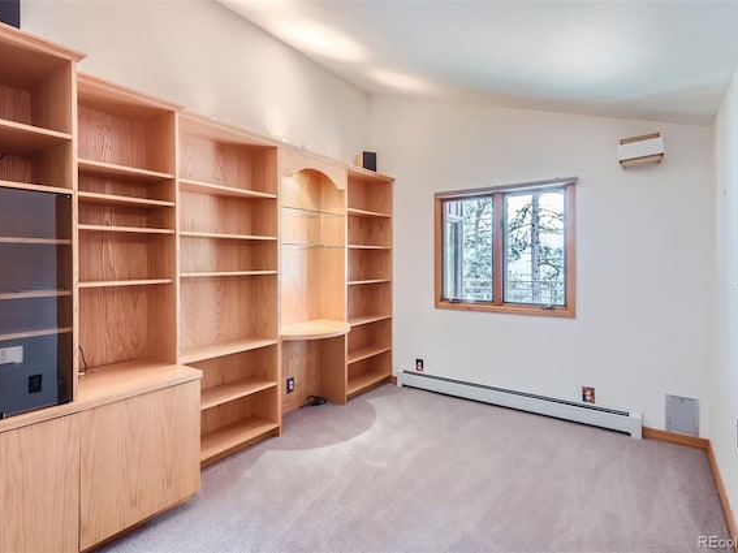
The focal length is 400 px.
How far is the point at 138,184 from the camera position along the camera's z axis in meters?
2.46

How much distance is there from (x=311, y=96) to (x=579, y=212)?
2.62 meters

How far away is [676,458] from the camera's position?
2.72 m

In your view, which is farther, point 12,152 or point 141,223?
point 141,223

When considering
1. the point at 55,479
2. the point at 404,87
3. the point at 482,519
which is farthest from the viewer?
the point at 404,87

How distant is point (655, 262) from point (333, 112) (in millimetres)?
3123

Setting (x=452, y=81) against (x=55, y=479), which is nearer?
(x=55, y=479)

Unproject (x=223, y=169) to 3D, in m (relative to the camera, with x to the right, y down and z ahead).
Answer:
(-1.09, -0.80, 2.99)

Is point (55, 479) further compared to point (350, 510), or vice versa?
point (350, 510)

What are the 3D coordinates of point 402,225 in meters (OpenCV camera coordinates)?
(0.37, -0.55, 4.37)

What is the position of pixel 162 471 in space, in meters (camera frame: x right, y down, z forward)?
(-1.05, 0.99, 2.03)

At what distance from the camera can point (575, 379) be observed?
11.2 ft

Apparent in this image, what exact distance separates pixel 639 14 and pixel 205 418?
3.33 m

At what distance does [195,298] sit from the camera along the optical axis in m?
2.85

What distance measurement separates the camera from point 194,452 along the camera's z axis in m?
2.19

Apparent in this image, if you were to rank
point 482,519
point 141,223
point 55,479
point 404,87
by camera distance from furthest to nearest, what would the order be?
point 404,87
point 141,223
point 482,519
point 55,479

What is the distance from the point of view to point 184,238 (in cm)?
277

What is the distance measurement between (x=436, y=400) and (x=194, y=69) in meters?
3.43

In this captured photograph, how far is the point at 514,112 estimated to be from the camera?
3623 mm

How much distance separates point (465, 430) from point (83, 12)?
12.2 ft

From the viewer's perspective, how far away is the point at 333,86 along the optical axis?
4052 millimetres

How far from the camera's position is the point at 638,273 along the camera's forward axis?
3.12 meters

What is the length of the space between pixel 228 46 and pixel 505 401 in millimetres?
3753
